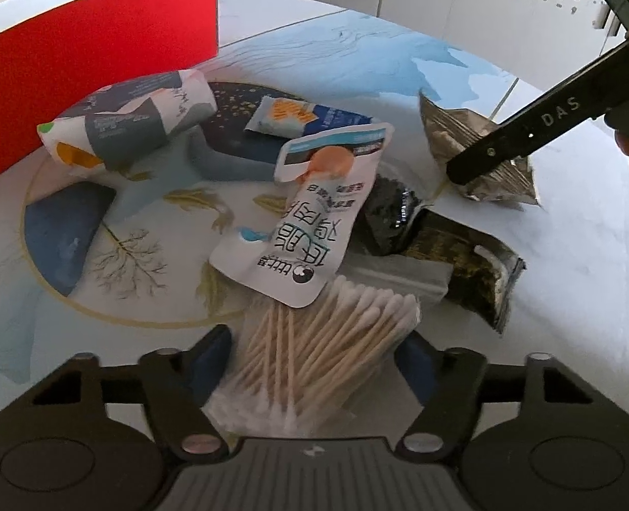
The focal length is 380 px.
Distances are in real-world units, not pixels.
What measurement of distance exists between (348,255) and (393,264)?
23 millimetres

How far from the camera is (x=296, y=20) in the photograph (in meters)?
0.462

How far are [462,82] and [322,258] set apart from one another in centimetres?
34.4

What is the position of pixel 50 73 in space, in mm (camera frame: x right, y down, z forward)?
(-208, -141, 220)

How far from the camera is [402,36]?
0.465m

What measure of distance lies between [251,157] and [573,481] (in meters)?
0.250

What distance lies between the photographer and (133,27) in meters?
0.258

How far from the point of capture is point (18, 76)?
0.646 feet

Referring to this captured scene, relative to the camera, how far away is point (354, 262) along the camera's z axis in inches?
7.56

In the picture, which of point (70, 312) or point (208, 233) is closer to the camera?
point (70, 312)

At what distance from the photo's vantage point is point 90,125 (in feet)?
0.599

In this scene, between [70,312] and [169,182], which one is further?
[169,182]

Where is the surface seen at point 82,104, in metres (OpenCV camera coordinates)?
(-0.158, -0.101, 0.209)

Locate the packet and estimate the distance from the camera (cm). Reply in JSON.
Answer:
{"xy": [449, 127], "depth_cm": 22.7}

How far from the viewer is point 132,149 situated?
0.208 meters

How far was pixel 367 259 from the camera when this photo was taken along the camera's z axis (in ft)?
0.633

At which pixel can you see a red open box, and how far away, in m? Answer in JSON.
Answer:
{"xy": [74, 57], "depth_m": 0.230}

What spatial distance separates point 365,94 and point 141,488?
0.348 meters

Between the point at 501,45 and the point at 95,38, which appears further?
the point at 501,45

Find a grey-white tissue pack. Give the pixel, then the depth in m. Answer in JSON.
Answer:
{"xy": [130, 123], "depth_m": 0.193}
